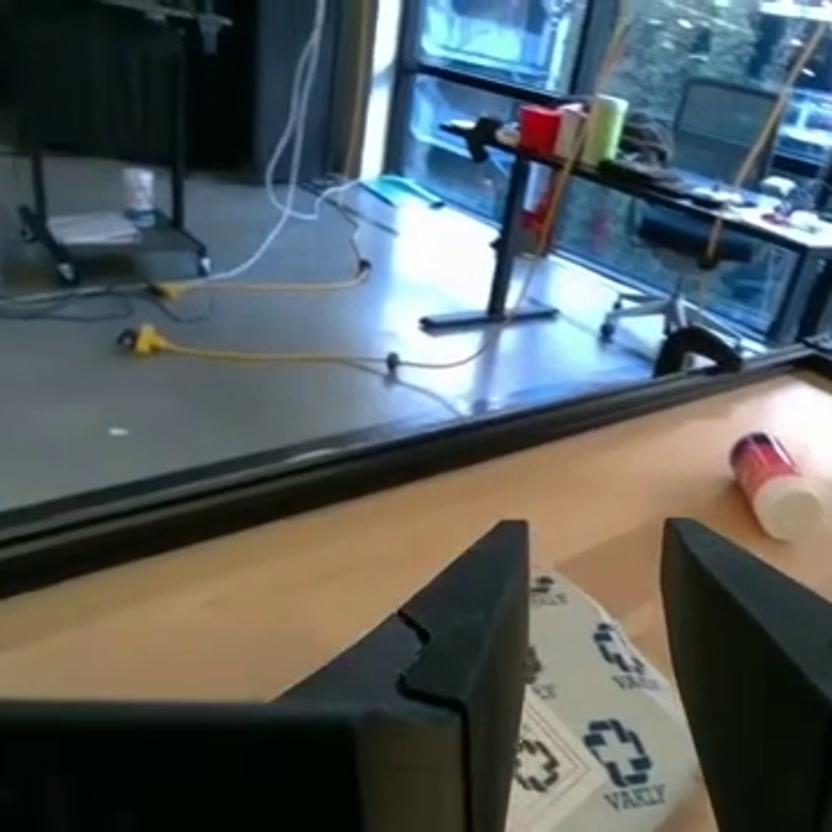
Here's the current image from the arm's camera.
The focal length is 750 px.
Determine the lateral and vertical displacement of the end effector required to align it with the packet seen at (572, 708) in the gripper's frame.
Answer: 1.1 cm to the right, 12.8 cm down
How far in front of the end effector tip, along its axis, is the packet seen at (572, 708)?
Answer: approximately 11.6 cm
